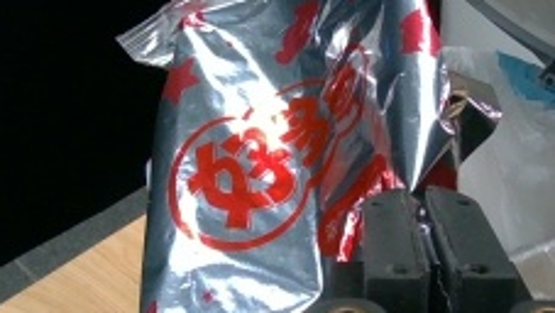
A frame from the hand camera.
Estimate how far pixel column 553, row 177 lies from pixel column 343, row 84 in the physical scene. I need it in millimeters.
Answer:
157 millimeters.
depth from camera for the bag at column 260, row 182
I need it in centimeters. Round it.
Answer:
14 centimeters.
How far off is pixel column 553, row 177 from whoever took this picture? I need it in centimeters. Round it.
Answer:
25 centimeters.
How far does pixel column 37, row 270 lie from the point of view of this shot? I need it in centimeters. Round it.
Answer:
152 centimeters.
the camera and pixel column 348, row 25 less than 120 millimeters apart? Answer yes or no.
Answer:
No.
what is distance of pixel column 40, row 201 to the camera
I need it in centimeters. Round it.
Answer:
147 centimeters.
